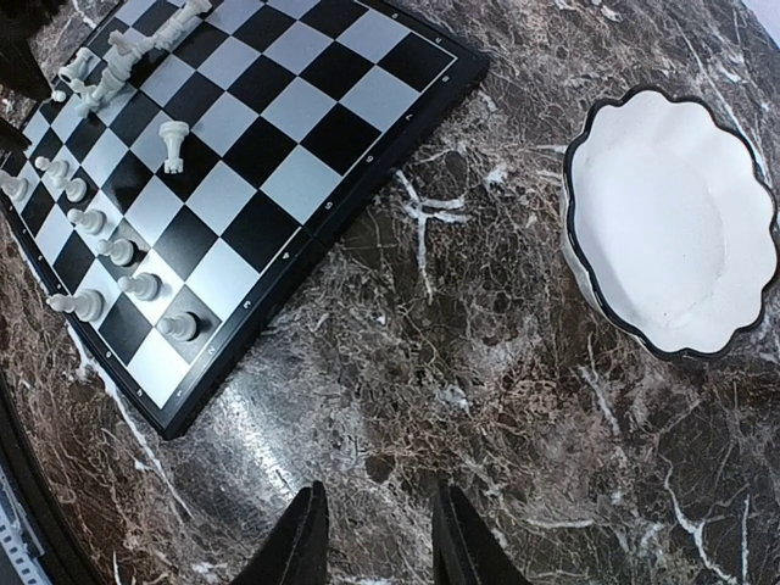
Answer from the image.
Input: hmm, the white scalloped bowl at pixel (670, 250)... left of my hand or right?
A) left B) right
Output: B
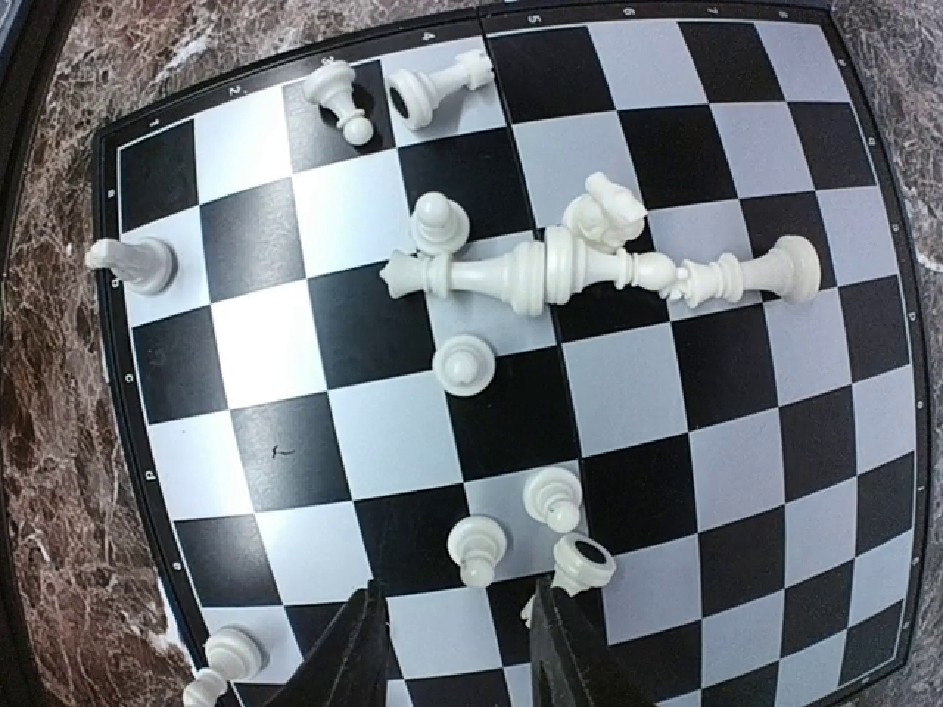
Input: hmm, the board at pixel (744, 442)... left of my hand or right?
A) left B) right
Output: B
